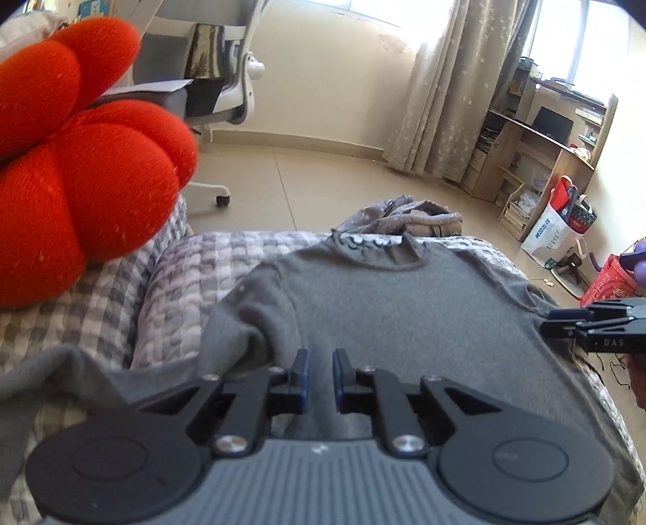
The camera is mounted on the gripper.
The 3D distance between the checked quilted sofa cover at pixel [181, 282] and the red knotted cushion at pixel [73, 169] comes to 152mm.
The 3D distance between the grey sweater at pixel [395, 299] and the spot at [298, 277] comes to 98mm.
The 3D distance between the spot at [88, 280] and the spot at [548, 359] comes to 494mm.
The 3D distance between the spot at [201, 323] and the spot at [166, 137] comes to 207mm.
The 3D distance between the spot at [252, 265] and the spot at [479, 69] comes to 2269mm.
The additional distance from the camera to the spot at [548, 359], beyond the red knotted cushion at pixel [73, 169], is 76mm.
Comparing how far the spot at [479, 69] and the grey sweater at pixel [395, 299] are from the camera, the farther is the spot at [479, 69].
The checked quilted sofa cover at pixel [181, 282] is at a depth of 269mm.
